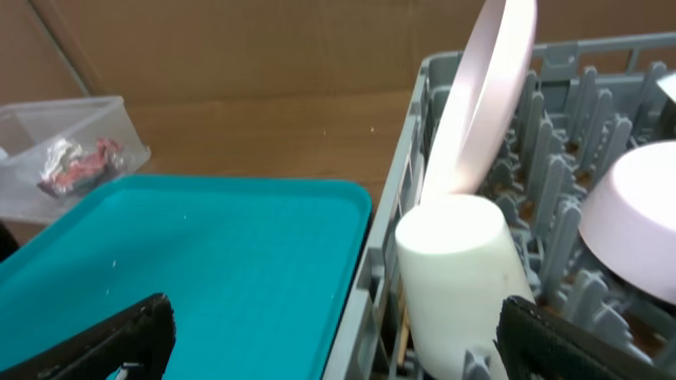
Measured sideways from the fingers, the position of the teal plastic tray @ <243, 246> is 98 mm left.
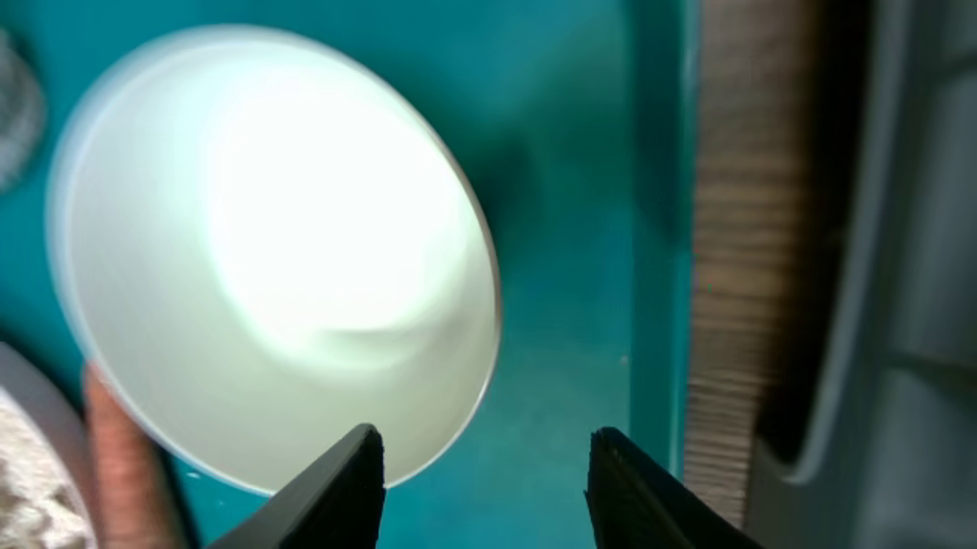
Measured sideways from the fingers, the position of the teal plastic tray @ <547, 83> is 19 mm right.
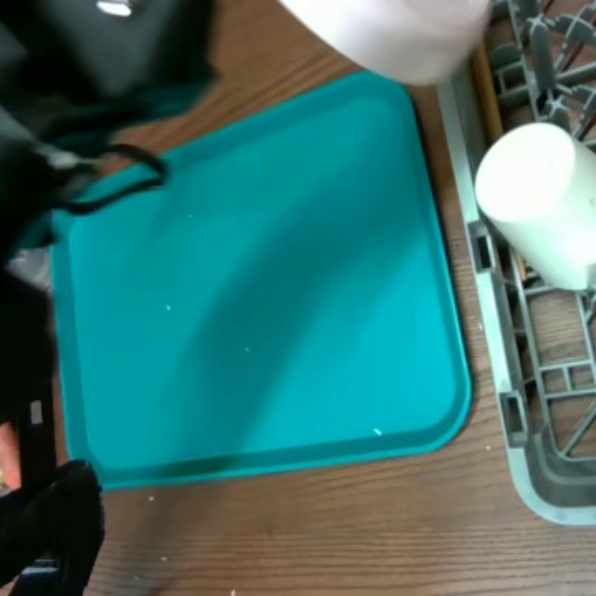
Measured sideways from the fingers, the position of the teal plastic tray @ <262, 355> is 82 mm left.
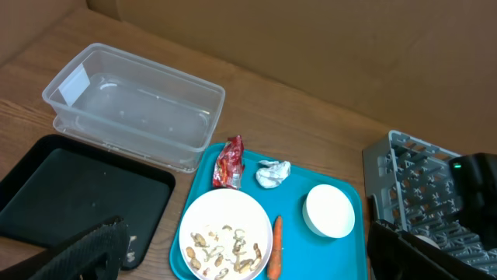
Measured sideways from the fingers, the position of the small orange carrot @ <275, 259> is 50 mm right.
